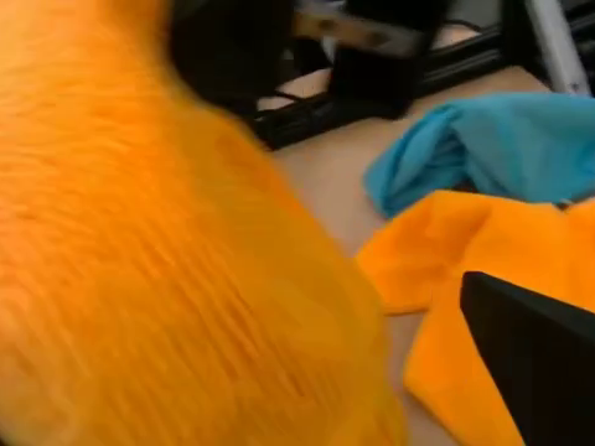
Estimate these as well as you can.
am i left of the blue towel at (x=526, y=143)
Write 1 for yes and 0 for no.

1

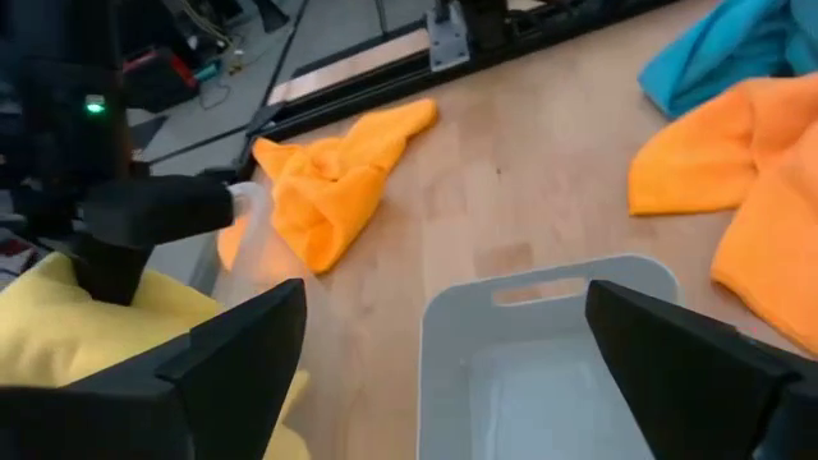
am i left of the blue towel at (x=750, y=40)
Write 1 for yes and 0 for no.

1

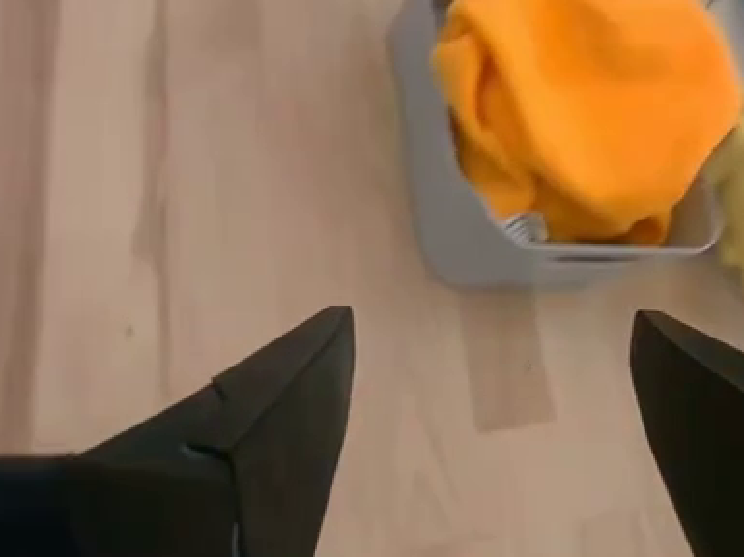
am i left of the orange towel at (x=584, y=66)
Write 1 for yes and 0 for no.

1

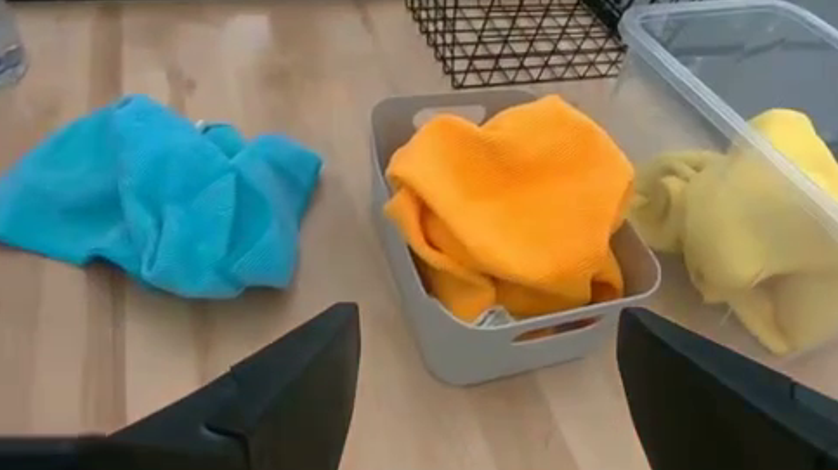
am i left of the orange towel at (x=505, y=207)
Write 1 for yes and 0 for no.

1

